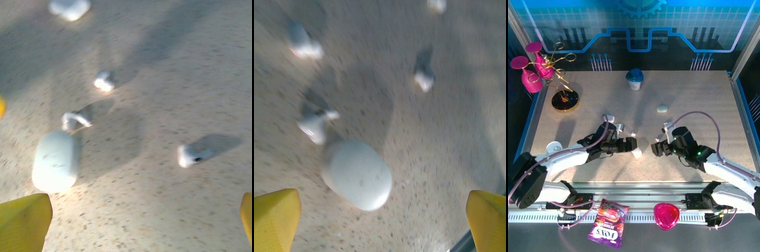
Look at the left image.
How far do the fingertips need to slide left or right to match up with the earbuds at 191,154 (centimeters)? 4.3cm right
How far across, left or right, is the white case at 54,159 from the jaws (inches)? 3.3in left
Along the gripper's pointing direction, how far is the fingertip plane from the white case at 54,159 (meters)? 0.092m
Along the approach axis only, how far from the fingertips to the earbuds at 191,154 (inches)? 3.5in
